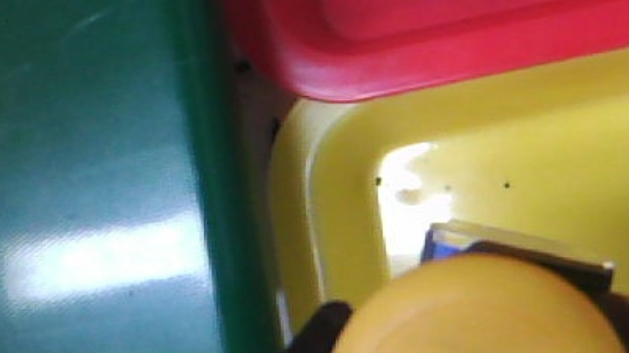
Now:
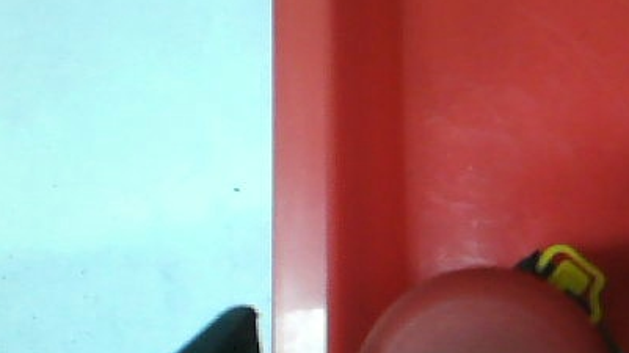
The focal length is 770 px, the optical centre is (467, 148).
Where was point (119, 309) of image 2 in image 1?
out of view
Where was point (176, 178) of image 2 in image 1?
out of view
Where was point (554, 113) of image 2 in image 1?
out of view
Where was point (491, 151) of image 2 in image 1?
out of view
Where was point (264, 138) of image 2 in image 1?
out of view
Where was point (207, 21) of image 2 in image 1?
out of view
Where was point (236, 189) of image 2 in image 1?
out of view
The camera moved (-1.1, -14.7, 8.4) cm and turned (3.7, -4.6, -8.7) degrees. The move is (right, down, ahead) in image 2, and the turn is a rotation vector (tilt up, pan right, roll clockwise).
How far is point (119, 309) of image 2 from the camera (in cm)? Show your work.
In image 1: out of view, so can't triangulate
Depth ≈ 19.7 cm
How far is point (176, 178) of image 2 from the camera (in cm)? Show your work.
In image 1: out of view, so can't triangulate
Depth ≈ 20.1 cm
